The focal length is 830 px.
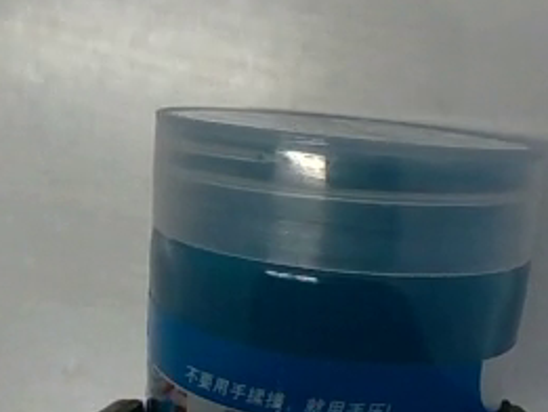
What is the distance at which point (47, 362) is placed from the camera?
200 millimetres

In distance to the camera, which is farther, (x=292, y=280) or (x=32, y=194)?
(x=32, y=194)

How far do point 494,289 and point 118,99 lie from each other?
0.100m

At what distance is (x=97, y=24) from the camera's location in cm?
18.8

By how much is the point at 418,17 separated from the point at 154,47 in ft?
0.187

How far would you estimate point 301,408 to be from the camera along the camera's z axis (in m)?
0.116

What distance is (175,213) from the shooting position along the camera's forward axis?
126 millimetres

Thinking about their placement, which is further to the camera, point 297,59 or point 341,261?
point 297,59

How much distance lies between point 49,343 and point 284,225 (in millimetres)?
106

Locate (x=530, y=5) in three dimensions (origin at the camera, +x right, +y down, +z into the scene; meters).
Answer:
(0.053, -0.041, 0.173)

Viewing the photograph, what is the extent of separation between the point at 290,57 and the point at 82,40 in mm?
46

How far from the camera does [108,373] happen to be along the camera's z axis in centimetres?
19.8

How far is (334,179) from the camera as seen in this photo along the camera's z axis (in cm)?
11.2

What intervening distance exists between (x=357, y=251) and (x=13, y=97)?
0.361ft

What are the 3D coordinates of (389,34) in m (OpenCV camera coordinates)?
(0.025, -0.036, 0.178)

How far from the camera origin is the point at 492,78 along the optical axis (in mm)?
176

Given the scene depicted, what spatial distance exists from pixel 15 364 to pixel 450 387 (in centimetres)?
12.1

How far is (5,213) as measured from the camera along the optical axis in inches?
7.77

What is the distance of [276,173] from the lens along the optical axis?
114 millimetres

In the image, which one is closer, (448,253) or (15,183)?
(448,253)

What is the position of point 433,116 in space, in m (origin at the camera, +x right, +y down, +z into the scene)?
(0.034, -0.019, 0.179)
